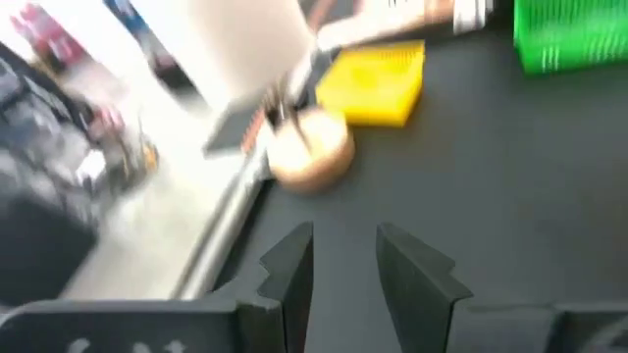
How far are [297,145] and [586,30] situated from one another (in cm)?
42.3

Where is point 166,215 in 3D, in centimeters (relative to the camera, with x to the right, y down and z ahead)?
(-123.5, 28.9, 259.3)

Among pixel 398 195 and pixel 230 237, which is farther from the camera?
pixel 230 237

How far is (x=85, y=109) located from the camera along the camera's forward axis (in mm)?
3413

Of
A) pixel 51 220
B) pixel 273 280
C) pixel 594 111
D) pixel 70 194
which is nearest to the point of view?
pixel 273 280

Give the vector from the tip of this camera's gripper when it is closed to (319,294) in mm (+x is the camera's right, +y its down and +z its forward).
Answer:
(-7, 116, 265)

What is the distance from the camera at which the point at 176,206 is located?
2610mm

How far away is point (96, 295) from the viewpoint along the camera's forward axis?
235.0 cm

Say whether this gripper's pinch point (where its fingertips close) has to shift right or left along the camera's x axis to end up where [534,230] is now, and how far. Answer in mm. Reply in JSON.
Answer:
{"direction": "right", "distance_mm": 208}

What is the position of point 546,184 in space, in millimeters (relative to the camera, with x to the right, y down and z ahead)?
(247, 5, 340)

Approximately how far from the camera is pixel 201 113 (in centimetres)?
347.8

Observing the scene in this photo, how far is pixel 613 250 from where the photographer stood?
27.9 cm

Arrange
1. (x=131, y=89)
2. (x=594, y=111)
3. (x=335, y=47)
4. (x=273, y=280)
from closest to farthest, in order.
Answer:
(x=273, y=280), (x=594, y=111), (x=335, y=47), (x=131, y=89)

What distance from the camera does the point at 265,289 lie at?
2.42 inches

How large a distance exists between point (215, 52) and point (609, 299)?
0.433 meters

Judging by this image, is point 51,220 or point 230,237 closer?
point 230,237

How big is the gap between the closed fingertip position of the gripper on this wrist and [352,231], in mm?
306

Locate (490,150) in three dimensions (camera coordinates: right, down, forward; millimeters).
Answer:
(218, -37, 398)

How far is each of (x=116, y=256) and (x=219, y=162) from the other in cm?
111.5

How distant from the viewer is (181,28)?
32.3cm

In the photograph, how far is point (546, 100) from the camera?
16.16 inches

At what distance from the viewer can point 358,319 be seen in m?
0.338

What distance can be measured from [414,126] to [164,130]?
3699 millimetres

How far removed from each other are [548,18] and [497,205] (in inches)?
13.53

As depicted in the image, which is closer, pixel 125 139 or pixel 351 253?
pixel 351 253

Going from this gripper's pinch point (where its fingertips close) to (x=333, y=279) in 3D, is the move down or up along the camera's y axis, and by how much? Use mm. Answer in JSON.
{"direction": "down", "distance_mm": 100}

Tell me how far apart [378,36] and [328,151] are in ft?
1.191
